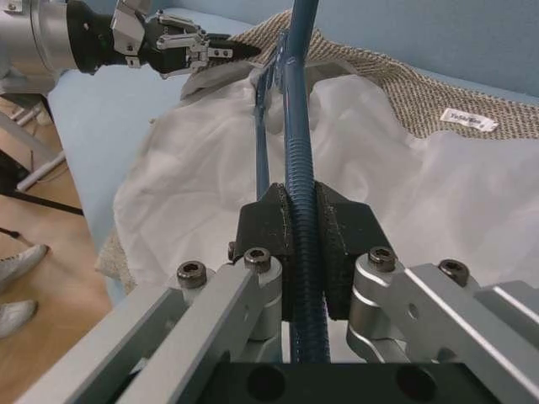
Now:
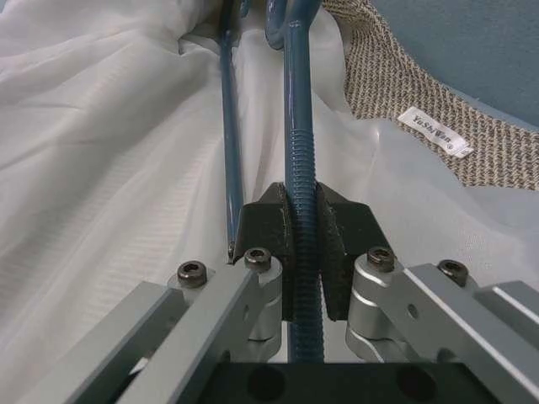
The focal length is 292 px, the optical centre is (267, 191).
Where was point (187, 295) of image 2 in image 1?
on the gripper
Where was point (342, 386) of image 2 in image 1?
on the gripper
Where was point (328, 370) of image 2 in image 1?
on the gripper
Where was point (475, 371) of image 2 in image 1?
on the gripper
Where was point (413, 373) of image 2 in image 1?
on the gripper
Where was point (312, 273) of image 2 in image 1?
moved
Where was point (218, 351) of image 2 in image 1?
on the gripper
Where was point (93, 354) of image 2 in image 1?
on the gripper
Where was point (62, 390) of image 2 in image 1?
on the gripper
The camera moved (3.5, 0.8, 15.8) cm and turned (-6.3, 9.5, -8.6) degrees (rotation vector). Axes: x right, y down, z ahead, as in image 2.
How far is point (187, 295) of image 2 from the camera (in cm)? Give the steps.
Match in image 1: it moves with the camera, so can't triangulate
Depth by eye ~ 10.1 cm
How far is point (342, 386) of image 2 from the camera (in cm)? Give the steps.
Match in image 1: it moves with the camera, so can't triangulate
Depth by eye ~ 6.3 cm
